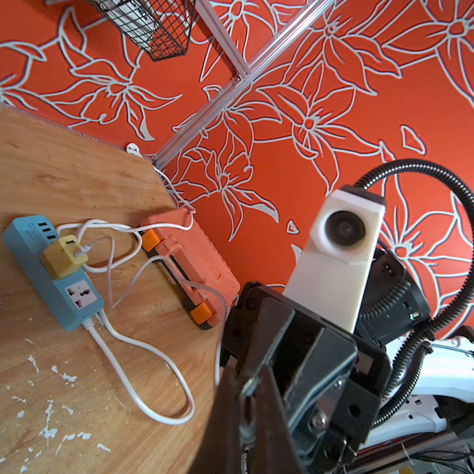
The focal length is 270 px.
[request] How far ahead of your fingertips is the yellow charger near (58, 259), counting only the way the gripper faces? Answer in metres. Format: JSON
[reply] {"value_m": 0.229}
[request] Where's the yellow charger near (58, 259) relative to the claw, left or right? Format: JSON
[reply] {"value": "left"}
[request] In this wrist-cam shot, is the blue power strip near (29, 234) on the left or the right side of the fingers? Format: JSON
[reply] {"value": "left"}
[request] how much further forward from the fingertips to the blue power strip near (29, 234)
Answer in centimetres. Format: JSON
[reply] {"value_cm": 26.0}
